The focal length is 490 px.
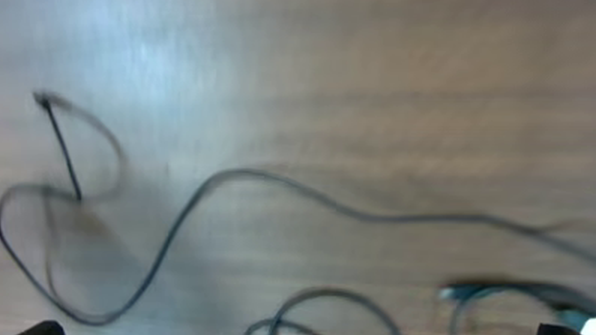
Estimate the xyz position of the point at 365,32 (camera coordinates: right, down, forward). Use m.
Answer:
(0.046, -0.092, 0.331)

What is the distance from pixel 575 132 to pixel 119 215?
0.350 metres

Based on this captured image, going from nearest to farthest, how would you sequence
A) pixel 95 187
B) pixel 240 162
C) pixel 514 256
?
pixel 514 256 → pixel 240 162 → pixel 95 187

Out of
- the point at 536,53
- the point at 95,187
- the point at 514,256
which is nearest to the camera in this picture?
the point at 536,53

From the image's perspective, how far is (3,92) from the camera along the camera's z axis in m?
0.422

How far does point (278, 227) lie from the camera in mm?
374

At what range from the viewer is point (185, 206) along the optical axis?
0.393 metres

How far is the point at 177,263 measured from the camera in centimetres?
40.5

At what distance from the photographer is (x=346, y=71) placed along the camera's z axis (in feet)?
1.114

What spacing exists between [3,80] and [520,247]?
0.434 meters

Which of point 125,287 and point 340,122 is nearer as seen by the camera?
point 340,122

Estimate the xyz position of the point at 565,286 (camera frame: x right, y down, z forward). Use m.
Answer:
(0.181, 0.080, 0.324)

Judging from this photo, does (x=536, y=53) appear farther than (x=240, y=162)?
No

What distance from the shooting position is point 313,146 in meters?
0.356

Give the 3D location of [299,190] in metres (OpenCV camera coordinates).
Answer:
(0.001, 0.017, 0.365)

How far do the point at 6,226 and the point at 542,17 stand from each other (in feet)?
1.537

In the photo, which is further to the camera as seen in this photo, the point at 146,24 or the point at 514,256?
the point at 146,24

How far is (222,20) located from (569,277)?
30.1 centimetres

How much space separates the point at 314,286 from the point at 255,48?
0.184 metres

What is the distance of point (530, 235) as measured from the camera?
0.325m

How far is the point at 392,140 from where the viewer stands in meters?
0.339

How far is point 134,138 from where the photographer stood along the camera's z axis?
395 millimetres

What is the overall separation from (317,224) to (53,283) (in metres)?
0.258
